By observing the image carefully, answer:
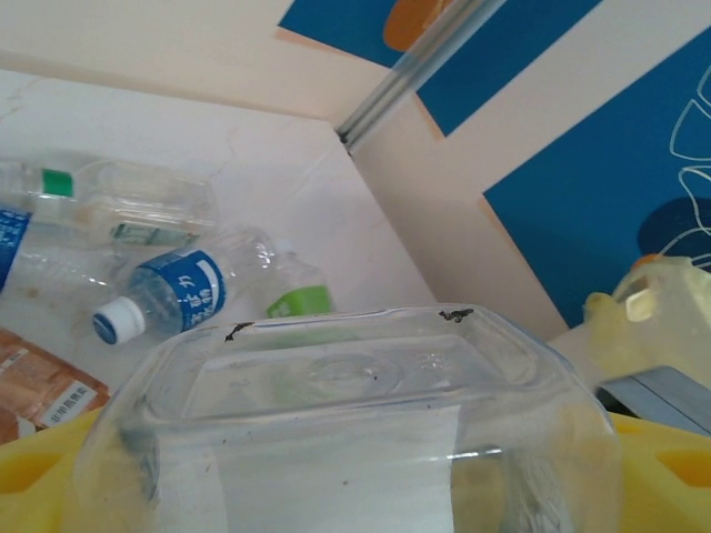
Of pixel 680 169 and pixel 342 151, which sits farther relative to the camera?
pixel 342 151

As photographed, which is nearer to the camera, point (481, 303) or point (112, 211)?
point (112, 211)

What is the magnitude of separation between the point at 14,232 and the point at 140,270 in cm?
7.9

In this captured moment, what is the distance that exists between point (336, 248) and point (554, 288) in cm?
33.0

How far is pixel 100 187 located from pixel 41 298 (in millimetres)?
91

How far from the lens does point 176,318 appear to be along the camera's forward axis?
324mm

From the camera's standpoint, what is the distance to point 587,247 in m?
0.608

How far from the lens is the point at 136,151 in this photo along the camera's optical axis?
0.439 meters

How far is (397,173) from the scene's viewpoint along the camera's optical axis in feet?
2.544

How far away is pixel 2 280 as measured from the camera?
0.871 ft

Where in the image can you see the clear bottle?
[344, 411]

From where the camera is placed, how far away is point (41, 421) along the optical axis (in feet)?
0.754

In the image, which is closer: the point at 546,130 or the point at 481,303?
the point at 546,130

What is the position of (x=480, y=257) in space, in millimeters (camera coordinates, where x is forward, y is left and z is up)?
(704, -200, 14)

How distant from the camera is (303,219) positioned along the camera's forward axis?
22.22 inches

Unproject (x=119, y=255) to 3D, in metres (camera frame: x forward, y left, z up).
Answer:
(0.323, 0.176, 0.007)

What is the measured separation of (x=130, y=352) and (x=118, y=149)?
0.212 m

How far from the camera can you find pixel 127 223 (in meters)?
0.342
